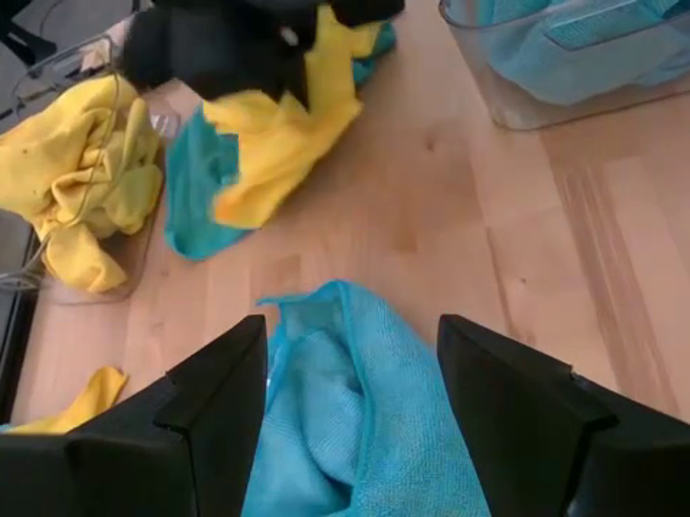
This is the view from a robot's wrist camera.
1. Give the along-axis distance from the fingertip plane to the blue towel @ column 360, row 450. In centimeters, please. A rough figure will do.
About 10 centimeters, forward only.
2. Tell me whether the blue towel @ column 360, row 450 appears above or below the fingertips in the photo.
The blue towel @ column 360, row 450 appears below the fingertips in the photo.
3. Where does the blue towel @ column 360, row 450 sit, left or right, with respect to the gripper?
Should be right.
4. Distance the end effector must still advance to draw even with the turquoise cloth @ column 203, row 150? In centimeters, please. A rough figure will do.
I'd say 37 centimeters.
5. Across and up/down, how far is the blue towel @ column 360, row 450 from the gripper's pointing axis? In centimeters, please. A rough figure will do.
Move 2 centimeters right and 12 centimeters down.
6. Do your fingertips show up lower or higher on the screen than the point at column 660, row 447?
In the photo, the fingertips appear higher than the point at column 660, row 447.
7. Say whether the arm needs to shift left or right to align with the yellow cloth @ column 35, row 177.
The answer is left.
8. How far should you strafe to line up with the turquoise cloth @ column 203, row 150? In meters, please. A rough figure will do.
Just about 0.12 meters left.
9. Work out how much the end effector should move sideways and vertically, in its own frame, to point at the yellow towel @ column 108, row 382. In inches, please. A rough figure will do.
It's 8 inches left and 7 inches down.
